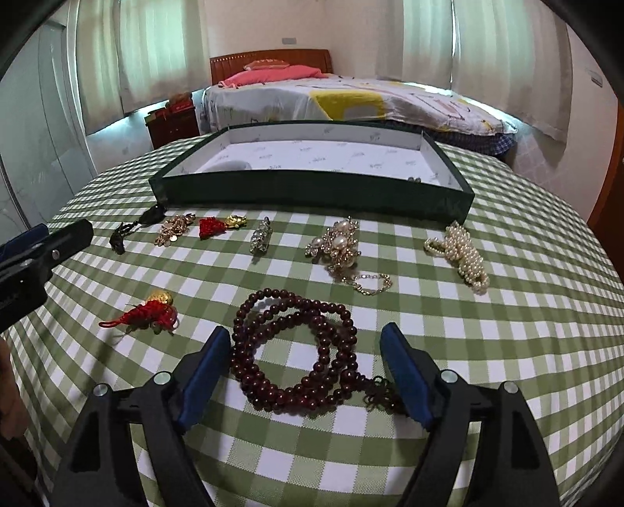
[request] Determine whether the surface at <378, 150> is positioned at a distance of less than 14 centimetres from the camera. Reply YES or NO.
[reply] NO.
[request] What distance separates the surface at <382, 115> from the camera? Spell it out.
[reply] Fifty-four centimetres.
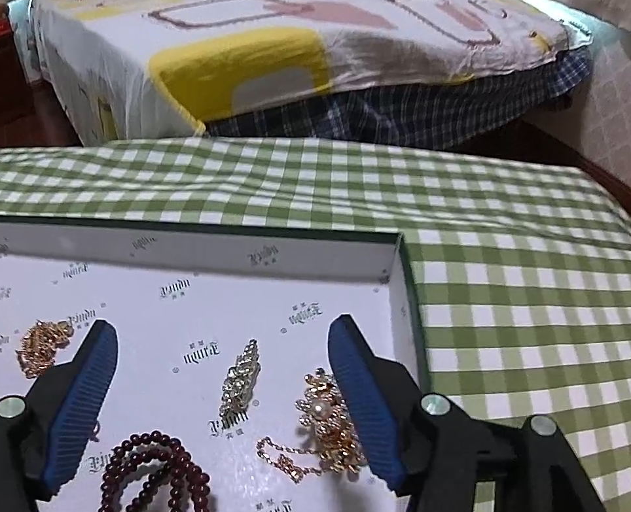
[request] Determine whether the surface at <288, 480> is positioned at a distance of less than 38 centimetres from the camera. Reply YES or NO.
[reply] YES.
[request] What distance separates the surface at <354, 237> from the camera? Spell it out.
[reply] Twenty-two centimetres.
